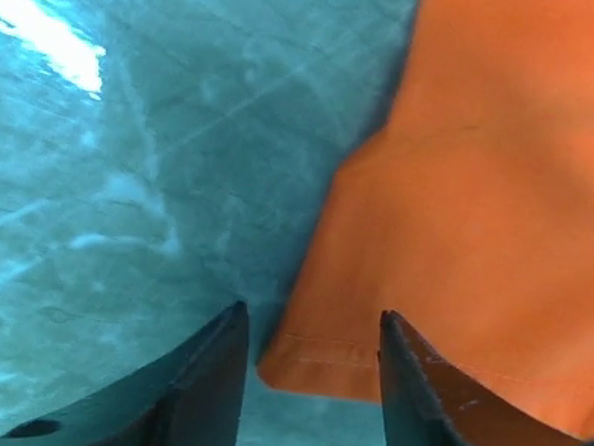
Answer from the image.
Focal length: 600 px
am i right that the surface at (508, 386) is further from camera than the surface at (211, 147)
Yes or no?
yes
am i right that the surface at (115, 217) is further from camera than the surface at (593, 366)
Yes or no?
no
am i right that the surface at (34, 50) is further from camera than the surface at (44, 387)
Yes or no?
no
Measure the surface at (211, 147) to the surface at (508, 386), straight line. I need it in cm.
11.0
Estimate how far the surface at (44, 387) lies from the surface at (531, 323) in the physical scene. I need it in cm.
13.2
What's the range from the camera to the surface at (531, 323), in cm?
16.2
The surface at (593, 366) to the surface at (115, 217), how far, in cm?
14.3
